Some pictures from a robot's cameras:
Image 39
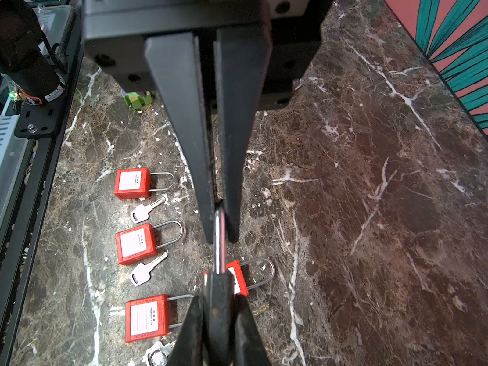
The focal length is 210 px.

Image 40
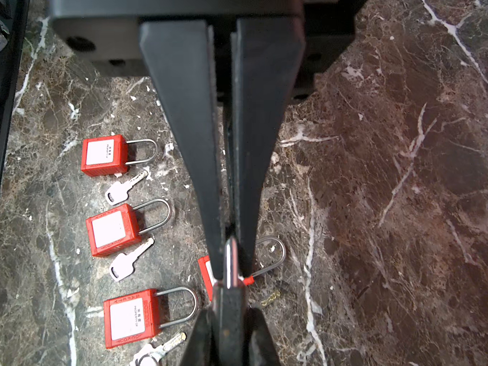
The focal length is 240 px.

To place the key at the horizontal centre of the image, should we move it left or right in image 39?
right
